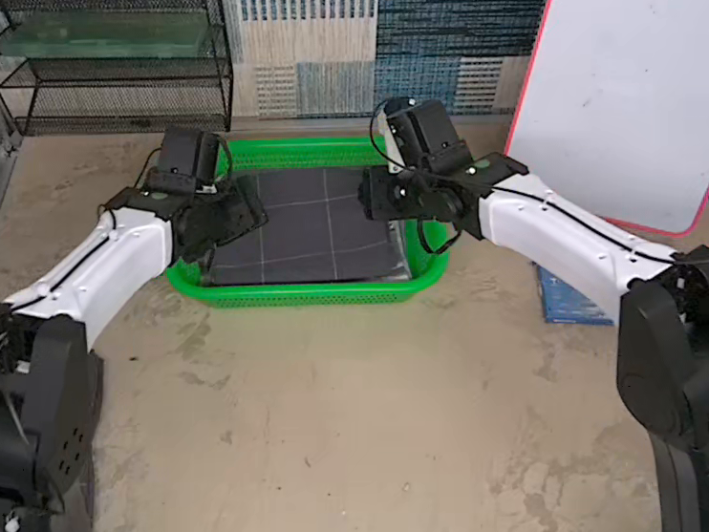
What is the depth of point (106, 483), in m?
0.86
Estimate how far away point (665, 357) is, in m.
0.53
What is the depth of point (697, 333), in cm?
57.3
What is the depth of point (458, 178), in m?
0.72
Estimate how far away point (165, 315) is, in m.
1.00
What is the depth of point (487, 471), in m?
0.86
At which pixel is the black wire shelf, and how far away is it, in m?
(148, 56), 0.948 m
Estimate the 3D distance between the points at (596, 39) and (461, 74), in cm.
27.6
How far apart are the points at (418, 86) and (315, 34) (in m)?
0.20
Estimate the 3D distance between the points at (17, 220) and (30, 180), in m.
0.08
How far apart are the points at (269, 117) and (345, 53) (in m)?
0.19
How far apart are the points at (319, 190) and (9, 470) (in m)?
0.63
